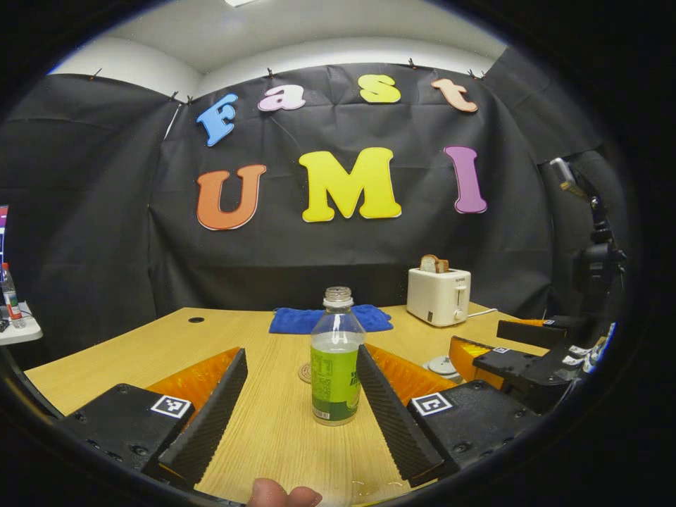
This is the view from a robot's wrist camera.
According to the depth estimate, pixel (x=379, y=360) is 124 millimeters from the camera.
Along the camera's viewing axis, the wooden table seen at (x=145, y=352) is 299 millimeters out.
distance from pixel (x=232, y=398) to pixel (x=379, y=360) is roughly 91 millimeters
